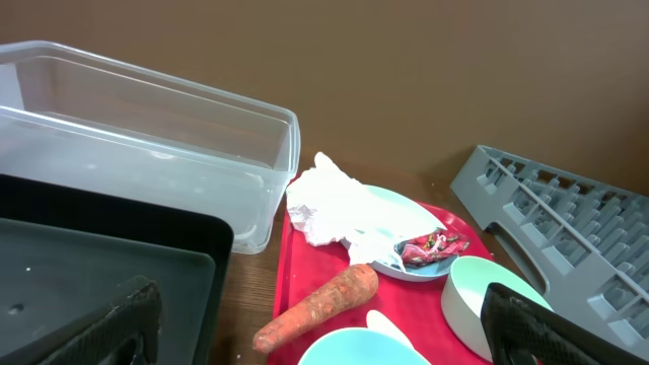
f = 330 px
The segment joining the point at (224,350) and the carrot at (319,302) has a length of 8cm.
The camera sees the carrot at (319,302) at a depth of 27cm.
The camera is separated from the point at (142,40) by 51cm.
From the lens, the point at (220,152) is about 47cm away.
Measured from the camera, the point at (245,246) sits behind the point at (224,350) by 9cm.
